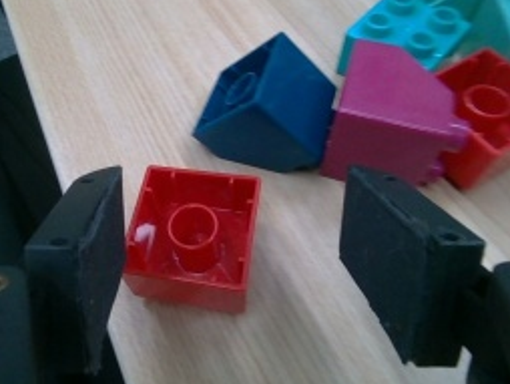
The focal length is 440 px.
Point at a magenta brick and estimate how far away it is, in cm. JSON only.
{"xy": [398, 125], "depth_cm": 11.4}
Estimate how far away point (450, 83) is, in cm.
13.7
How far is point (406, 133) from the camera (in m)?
0.116
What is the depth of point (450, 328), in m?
0.069
